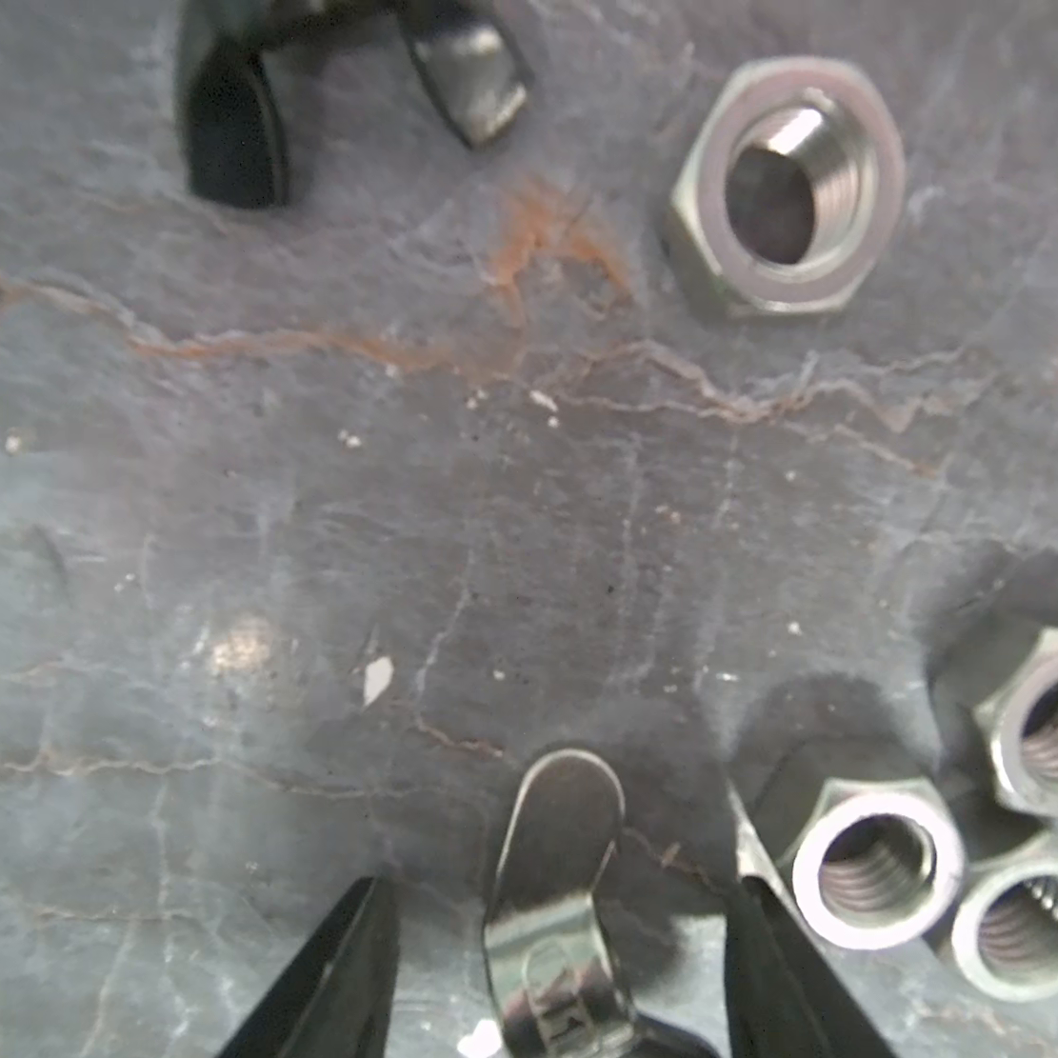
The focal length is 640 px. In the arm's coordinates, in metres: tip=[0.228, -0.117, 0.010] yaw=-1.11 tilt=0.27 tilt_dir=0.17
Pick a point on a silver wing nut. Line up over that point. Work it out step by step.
Silver wing nut: at (566, 940)
Where the gripper would land: (549, 916)
Error right in the picture ~ 0.002 m
Error up in the picture ~ -0.001 m
Picture right, in the arm's axes = (cos(yaw), sin(yaw)) = (cos(-1.11), sin(-1.11)) = (0.445, -0.896)
Picture up, in the arm's axes = (-sin(yaw), cos(yaw)) = (0.896, 0.445)
Move = error right * picture right + error up * picture up = 0.002 * (0.445, -0.896) + (-0.001) * (0.896, 0.445) = (0.000, -0.002) m
Goal = tip + move = (0.228, -0.117) + (0.000, -0.002) = (0.228, -0.119) m
Distance to move = sqrt(0.000**2 + (-0.002)**2) = 0.002 m
Lined up before the move (within 0.02 m)? 0.002 < 0.02, so yes
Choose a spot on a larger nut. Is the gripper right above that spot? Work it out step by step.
Larger nut: at (784, 188)
Where the gripper would land: (549, 916)
Error right in the picture ~ 0.030 m
Error up in the picture ~ 0.094 m
Picture right, in the arm's axes = (cos(yaw), sin(yaw)) = (cos(-1.11), sin(-1.11)) = (0.445, -0.896)
Picture up, in the arm's axes = (-sin(yaw), cos(yaw)) = (0.896, 0.445)
Move = error right * picture right + error up * picture up = 0.030 * (0.445, -0.896) + 0.094 * (0.896, 0.445) = (0.098, 0.015) m
Goal = tip + move = (0.228, -0.117) + (0.098, 0.015) = (0.326, -0.102) m
Distance to move = sqrt(0.098**2 + 0.015**2) = 0.099 m
Lined up (within 0.02 m)? 0.099 >= 0.02, so no
